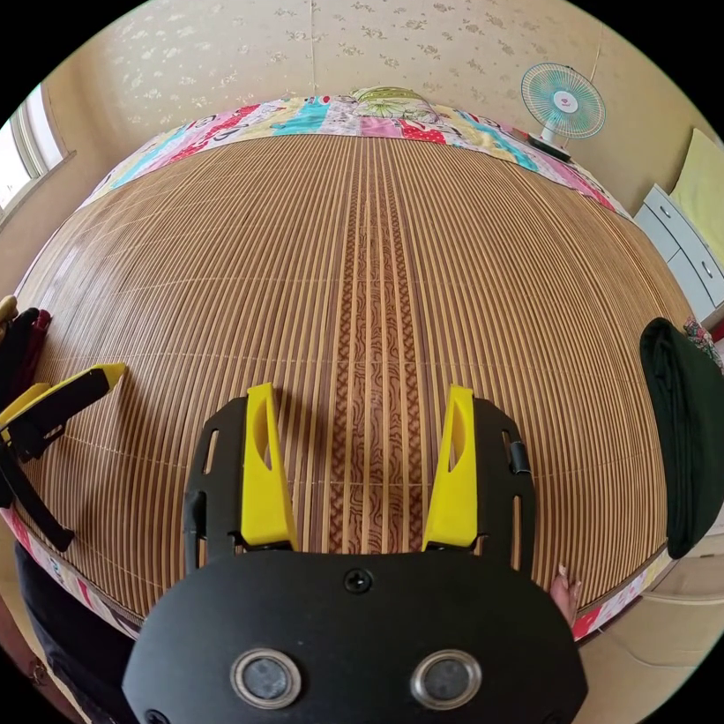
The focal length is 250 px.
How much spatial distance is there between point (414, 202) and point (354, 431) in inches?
12.54

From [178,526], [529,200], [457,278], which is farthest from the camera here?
[529,200]

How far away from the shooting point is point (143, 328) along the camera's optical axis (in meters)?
0.195

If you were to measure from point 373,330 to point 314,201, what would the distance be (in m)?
0.227

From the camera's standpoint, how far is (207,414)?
162 millimetres

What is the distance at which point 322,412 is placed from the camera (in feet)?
0.554

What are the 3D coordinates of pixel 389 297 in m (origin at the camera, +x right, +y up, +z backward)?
(0.025, 0.059, -0.220)

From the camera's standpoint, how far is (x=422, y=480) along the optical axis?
149mm

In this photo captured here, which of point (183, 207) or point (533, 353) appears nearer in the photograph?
point (533, 353)

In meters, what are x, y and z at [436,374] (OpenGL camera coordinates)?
(0.058, -0.009, -0.189)

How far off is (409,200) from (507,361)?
26.0 cm

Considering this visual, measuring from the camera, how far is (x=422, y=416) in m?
0.171

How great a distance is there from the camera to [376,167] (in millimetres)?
361

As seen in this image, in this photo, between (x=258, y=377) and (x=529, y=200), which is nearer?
(x=258, y=377)

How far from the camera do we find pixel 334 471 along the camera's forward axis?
150mm

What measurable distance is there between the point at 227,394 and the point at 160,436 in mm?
68

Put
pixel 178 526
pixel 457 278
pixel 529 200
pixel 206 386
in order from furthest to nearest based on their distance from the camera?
1. pixel 529 200
2. pixel 457 278
3. pixel 206 386
4. pixel 178 526

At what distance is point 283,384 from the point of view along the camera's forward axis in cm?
17.7

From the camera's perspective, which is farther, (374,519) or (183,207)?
(183,207)

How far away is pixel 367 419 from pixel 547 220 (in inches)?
18.96

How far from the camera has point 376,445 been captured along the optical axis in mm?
160

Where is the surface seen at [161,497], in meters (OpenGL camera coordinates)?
(-0.151, -0.097, -0.128)

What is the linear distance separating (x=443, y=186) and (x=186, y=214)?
1.341 feet
